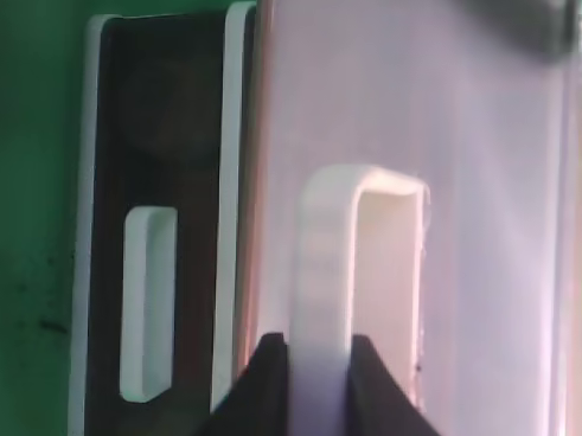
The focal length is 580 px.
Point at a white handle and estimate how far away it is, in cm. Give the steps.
Position in the image: (151, 225)
Endpoints: (145, 402), (151, 207)
Size in pixels = sqrt((151 - 145)**2 + (402 - 207)**2) = 195 px
Physical size ~ 8.5 cm
Depth = focal length * physical size / size in pixels = 580 * 8.5 / 195 = 25.3 cm
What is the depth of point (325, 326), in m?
0.102
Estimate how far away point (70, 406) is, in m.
0.299
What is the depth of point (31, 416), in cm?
28.4
